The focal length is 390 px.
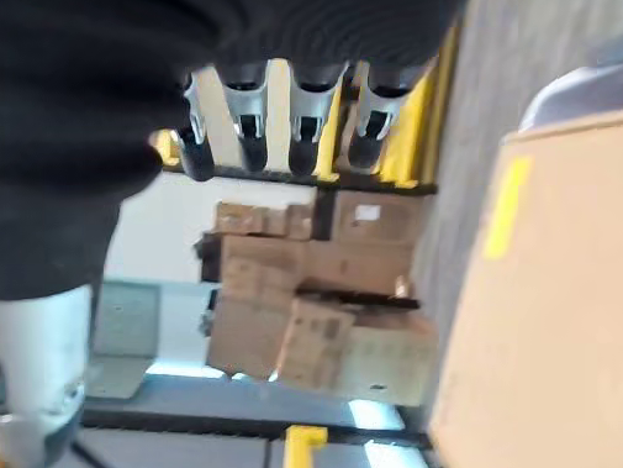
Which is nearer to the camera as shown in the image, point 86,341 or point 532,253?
point 86,341

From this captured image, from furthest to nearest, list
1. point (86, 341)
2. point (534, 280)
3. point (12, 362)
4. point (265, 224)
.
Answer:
point (265, 224)
point (534, 280)
point (86, 341)
point (12, 362)

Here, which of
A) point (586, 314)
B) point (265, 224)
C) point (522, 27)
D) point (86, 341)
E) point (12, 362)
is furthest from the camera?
point (265, 224)

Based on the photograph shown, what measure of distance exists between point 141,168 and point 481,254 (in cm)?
48.4

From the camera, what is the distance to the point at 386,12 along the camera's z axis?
0.08m

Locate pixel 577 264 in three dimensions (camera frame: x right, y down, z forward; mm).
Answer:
(218, 27, 352)

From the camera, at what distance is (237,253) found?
1597 mm

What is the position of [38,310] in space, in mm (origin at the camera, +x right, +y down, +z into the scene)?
(-56, 15, 73)

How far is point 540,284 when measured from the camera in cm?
39.1

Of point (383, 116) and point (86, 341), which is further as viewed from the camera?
point (383, 116)

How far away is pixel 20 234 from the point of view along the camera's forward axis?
60 mm

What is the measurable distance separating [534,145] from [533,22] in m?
1.21

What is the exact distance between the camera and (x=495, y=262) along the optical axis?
466mm

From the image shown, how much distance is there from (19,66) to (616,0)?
1.44 meters

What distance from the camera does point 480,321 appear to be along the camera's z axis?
0.47 meters

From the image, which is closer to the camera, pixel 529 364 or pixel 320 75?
pixel 320 75

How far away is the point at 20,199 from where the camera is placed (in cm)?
5.7

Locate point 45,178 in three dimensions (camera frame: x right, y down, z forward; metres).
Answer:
(-0.042, -0.009, 0.057)

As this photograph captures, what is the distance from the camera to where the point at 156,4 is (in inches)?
2.16

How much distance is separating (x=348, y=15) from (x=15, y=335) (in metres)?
0.09

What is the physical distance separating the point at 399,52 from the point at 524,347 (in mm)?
393

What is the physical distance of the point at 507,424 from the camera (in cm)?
40.3

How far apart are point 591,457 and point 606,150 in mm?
234
